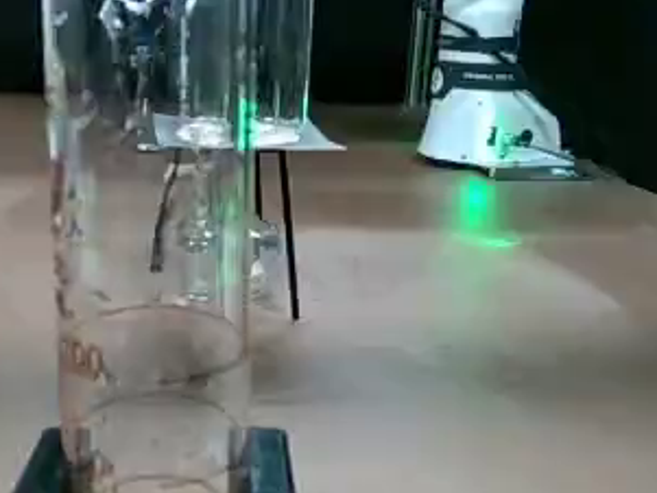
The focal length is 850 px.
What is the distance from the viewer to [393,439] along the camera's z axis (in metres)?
0.472

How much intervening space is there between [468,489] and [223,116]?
355 mm

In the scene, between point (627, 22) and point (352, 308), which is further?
point (627, 22)

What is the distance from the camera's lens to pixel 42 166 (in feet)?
3.474

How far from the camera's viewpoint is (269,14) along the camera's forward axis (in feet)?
1.921

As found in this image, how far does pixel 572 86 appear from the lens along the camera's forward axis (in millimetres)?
1375

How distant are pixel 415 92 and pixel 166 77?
5.989 feet

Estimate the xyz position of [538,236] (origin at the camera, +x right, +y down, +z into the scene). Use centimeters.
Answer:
(21.1, -1.2, 90.4)

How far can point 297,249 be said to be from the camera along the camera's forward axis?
795 mm

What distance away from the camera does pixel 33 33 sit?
5.472ft

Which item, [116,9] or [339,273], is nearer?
[116,9]

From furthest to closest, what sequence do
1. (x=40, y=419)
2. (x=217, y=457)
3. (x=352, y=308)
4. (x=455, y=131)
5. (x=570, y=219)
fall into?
1. (x=455, y=131)
2. (x=570, y=219)
3. (x=352, y=308)
4. (x=40, y=419)
5. (x=217, y=457)

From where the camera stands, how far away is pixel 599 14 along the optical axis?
4.261 ft

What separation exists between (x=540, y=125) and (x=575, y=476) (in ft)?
2.831

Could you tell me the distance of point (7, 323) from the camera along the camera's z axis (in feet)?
1.864

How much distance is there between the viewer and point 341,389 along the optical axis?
52.7 cm

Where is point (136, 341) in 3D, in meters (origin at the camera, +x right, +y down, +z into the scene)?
(-0.028, 0.014, 0.123)

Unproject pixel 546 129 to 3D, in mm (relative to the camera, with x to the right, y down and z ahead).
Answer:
(307, -169, 1256)

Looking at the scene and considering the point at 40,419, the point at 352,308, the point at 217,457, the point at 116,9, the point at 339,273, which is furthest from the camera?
the point at 339,273

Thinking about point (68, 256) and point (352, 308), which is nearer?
point (68, 256)

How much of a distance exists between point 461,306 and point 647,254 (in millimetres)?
281

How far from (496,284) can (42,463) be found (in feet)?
2.093

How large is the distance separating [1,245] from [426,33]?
1.311 metres
